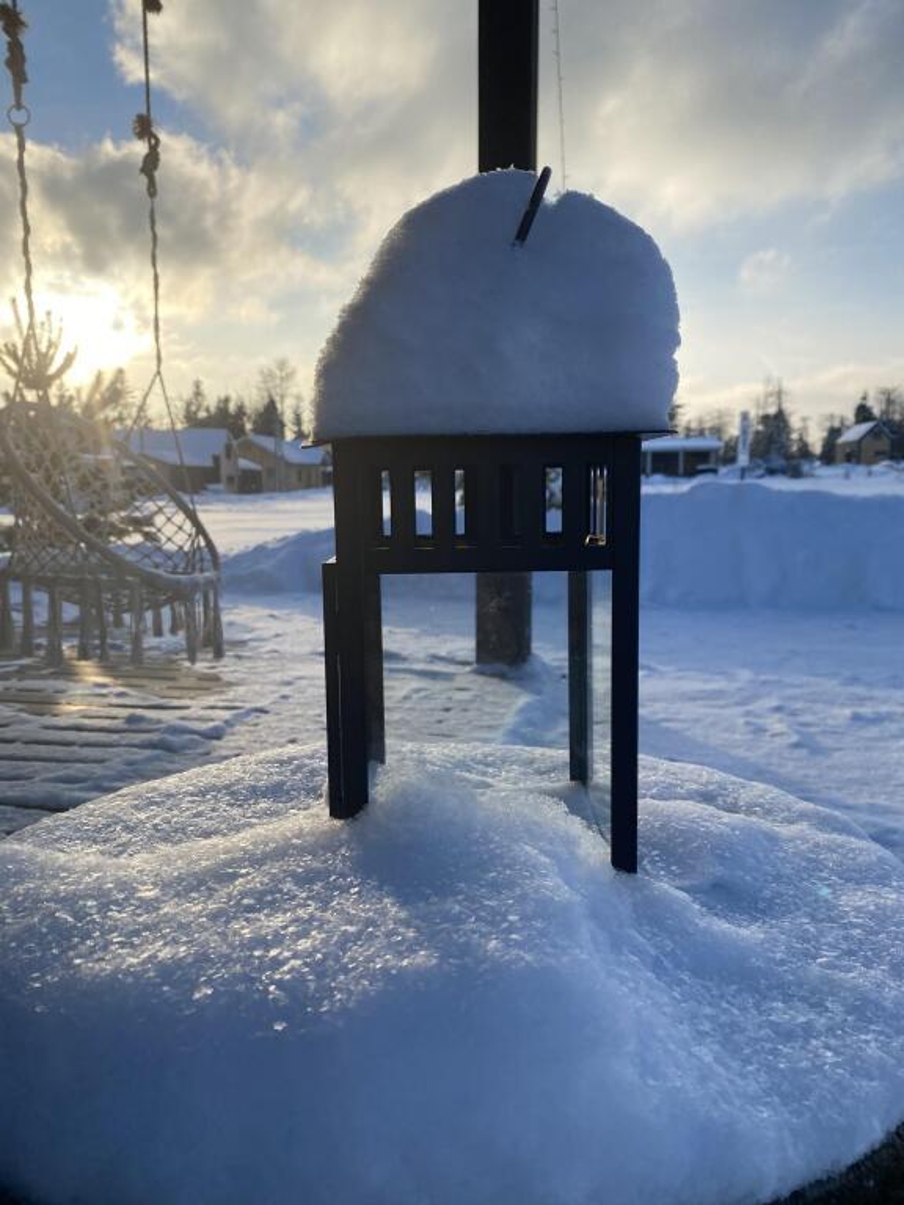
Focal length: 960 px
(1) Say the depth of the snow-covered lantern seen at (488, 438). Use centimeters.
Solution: 52
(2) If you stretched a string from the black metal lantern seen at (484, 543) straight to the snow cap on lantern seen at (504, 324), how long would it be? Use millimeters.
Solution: 115
